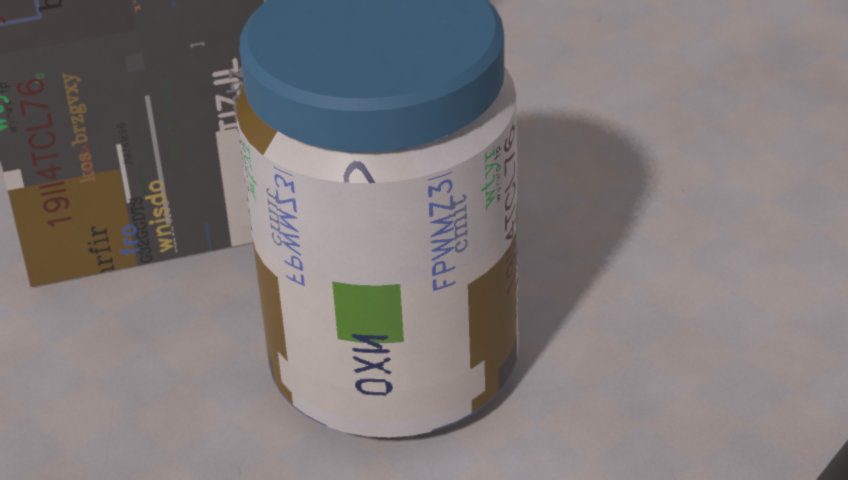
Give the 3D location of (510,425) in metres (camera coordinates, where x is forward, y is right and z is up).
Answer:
(0.460, 0.023, -0.048)

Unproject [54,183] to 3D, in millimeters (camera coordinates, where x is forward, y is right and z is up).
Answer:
(490, -103, 16)

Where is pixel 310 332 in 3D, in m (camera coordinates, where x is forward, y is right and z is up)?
(0.434, -0.028, -0.023)

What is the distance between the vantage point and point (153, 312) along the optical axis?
50.0 centimetres

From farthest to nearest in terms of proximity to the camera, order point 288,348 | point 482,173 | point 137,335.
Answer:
point 137,335
point 288,348
point 482,173

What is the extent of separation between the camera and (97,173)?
492 millimetres

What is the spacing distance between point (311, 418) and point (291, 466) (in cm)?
1.4

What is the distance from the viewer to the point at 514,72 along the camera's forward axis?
0.59 m

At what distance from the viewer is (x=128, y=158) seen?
49.2 centimetres

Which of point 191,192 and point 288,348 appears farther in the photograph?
point 191,192

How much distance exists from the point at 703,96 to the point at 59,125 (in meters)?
0.21

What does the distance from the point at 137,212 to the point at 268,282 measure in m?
0.08

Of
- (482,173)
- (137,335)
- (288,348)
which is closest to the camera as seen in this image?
(482,173)

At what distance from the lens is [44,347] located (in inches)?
19.31

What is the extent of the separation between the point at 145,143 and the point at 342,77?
0.11 m

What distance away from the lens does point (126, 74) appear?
475mm

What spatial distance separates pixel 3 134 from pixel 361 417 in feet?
0.41

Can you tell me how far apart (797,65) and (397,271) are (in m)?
0.22

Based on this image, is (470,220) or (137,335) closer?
(470,220)

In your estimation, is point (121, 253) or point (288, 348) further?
point (121, 253)

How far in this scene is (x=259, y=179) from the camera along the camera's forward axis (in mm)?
416

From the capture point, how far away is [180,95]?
1.588 ft

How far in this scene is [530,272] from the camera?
19.97 inches
